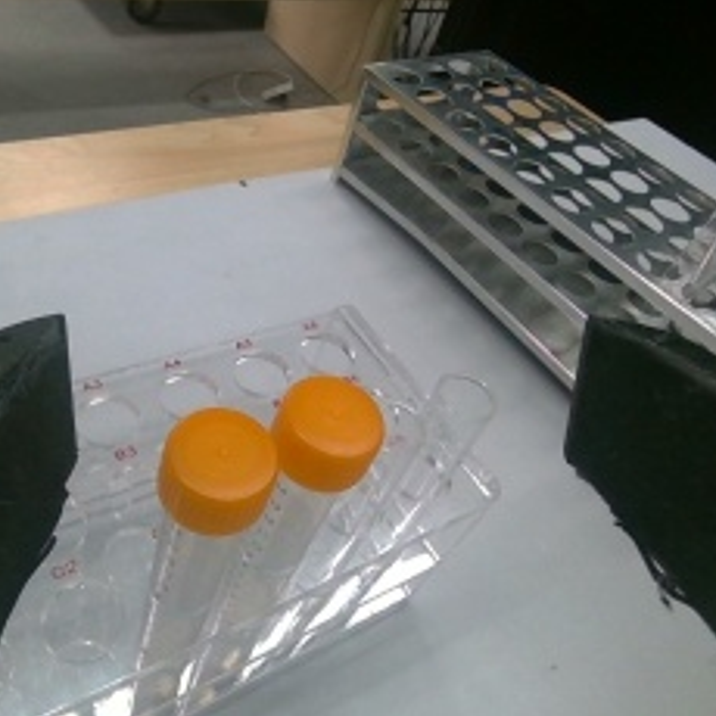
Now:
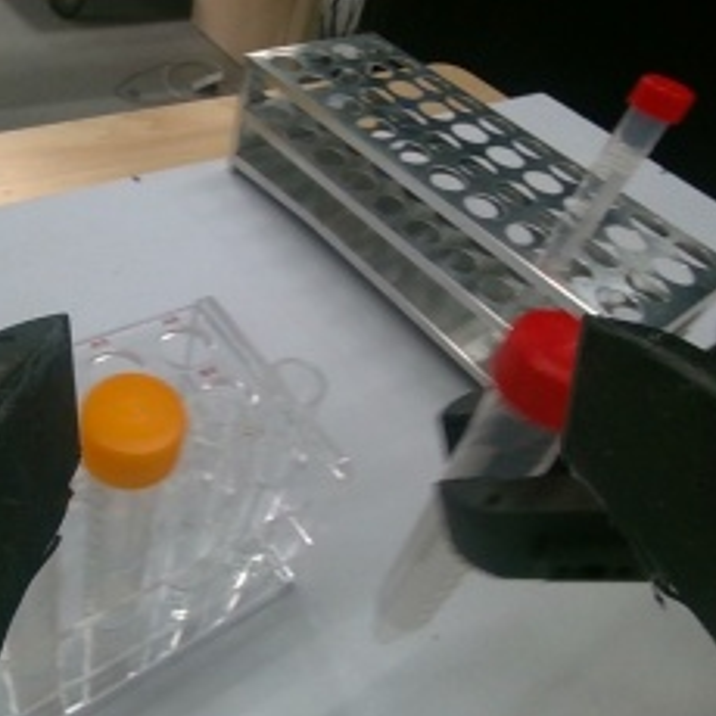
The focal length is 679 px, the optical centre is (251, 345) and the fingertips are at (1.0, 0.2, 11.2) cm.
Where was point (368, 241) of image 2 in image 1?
[474, 258]
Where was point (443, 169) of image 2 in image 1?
[565, 191]
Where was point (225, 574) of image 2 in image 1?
[356, 583]
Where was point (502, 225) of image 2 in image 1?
[632, 251]
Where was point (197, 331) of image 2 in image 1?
[335, 339]
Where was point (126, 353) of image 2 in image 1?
[270, 356]
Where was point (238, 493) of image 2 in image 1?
[383, 501]
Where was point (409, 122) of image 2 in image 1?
[524, 142]
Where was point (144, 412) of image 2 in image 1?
[343, 415]
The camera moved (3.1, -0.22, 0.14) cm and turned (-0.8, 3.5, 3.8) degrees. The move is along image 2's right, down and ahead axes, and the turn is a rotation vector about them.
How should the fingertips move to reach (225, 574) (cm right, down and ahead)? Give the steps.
Same point in image 1: (356, 583)
Lens distortion: small
Corrected for the turn = (356, 583) rotated by (0.8, -3.5, -3.8) degrees = (328, 565)
Shift in x = 328 - 225 = 103 px
Pixels from centre = 328 - 251 = 77 px
Depth = (focal length * move right - pixels from centre * move ahead) / shift = (679 * 3.1 - 77 * 0.14) / 103 = (2104.9 - 10.78) / 103 = 2094.12 / 103 = 20.3 cm
Right of the camera = (x - centre x) * depth / focal length = (225 - 251) * 20.3 / 679 = -0.8 cm
Down from the camera = (y - centre y) * depth / focal length = (574 - 345) * 20.3 / 679 = 6.8 cm
From the fingertips = (right, down, depth) - fingertips = (-0.8, 6.8, 20.3) - (1.0, 0.2, 11.2) = (-1.8, 6.6, 9.1) cm
Would closing now pinch that exact spot? no
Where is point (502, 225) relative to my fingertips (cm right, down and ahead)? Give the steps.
Same point in image 1: (632, 251)
Lens distortion: small
Corrected for the turn = (632, 251) rotated by (0.8, -3.5, -3.8) degrees = (573, 221)
Shift in x = 573 - 502 = 71 px
Pixels from centre = 573 - 251 = 322 px
Depth = (focal length * move right - pixels from centre * move ahead) / shift = (679 * 3.1 - 322 * 0.14) / 71 = (2104.9 - 45.08) / 71 = 2059.82 / 71 = 29.0 cm
Right of the camera = (x - centre x) * depth / focal length = (502 - 251) * 29.0 / 679 = 10.7 cm
Down from the camera = (y - centre y) * depth / focal length = (225 - 345) * 29.0 / 679 = -5.1 cm
From the fingertips = (right, down, depth) - fingertips = (10.7, -5.1, 29.0) - (1.0, 0.2, 11.2) = (9.7, -5.3, 17.8) cm
Would closing now pinch that exact spot? no
